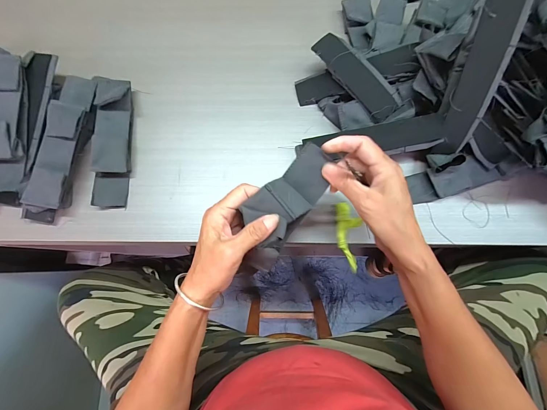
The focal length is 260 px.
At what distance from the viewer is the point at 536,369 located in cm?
85.3

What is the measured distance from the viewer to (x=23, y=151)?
1.218 feet

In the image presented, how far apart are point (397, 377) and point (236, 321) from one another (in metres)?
0.775

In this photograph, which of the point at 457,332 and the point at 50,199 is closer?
the point at 457,332

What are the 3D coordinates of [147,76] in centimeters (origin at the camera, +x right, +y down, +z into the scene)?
(-21.3, -21.9, 44.7)

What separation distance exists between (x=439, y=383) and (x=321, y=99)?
0.395m

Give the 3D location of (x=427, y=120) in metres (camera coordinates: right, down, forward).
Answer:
(0.210, -0.115, 0.358)

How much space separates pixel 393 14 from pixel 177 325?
534 mm

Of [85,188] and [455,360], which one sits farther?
[85,188]

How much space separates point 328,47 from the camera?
38.6 cm

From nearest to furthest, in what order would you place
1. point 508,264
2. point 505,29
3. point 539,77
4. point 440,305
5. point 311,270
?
point 440,305 → point 505,29 → point 539,77 → point 508,264 → point 311,270

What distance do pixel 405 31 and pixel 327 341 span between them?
0.505m

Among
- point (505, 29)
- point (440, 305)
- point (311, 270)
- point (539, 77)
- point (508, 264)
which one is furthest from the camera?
point (311, 270)

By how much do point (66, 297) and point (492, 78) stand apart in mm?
710

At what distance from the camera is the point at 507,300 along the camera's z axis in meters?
0.385

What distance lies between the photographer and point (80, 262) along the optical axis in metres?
0.928

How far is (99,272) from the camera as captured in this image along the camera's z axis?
500 millimetres

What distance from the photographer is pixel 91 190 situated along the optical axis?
384 millimetres

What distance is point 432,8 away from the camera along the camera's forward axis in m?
0.409

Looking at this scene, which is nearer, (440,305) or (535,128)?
(440,305)

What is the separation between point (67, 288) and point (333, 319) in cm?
88.2

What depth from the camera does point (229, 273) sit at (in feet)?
0.801

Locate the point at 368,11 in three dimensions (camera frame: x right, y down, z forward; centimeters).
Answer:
(15.6, -31.6, 42.9)
